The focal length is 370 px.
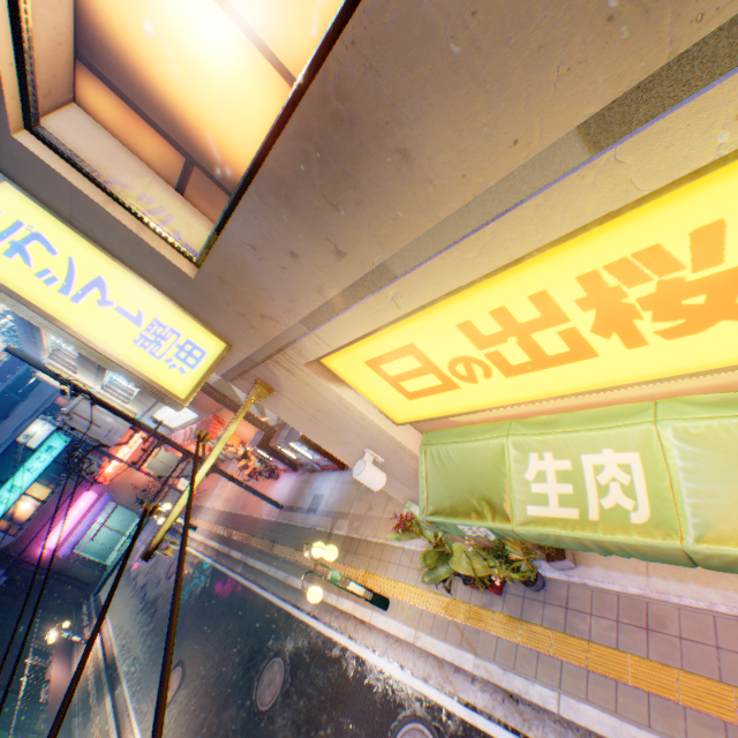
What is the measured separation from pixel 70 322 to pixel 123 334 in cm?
43

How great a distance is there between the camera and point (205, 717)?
33.8ft

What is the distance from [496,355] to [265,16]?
2697 millimetres

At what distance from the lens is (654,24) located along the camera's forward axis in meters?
1.25

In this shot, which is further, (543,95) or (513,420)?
(513,420)

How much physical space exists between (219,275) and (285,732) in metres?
10.0

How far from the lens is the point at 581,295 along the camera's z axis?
2277mm

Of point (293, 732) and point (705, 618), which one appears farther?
point (293, 732)

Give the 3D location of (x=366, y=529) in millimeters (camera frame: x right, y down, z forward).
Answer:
(-78, 4366, 10016)

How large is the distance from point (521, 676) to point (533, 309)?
19.3 feet

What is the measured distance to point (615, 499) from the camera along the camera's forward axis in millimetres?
2980

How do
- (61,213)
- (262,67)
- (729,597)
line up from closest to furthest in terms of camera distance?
(262,67) → (61,213) → (729,597)

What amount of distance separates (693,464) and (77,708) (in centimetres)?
2558

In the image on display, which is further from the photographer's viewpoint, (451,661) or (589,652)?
(451,661)

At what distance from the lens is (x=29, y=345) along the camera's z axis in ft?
65.1

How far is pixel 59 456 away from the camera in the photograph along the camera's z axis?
29969 mm

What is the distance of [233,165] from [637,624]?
7165mm

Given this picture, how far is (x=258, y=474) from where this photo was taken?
59.2ft

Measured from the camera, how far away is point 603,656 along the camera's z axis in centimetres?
493

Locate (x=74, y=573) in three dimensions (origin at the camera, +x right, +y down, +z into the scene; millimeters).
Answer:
(-23030, 15999, 28844)

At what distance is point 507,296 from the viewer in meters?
2.49

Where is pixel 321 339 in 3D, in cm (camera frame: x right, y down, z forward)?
(-46, -28, 354)

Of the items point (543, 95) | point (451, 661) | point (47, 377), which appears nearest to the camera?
point (543, 95)
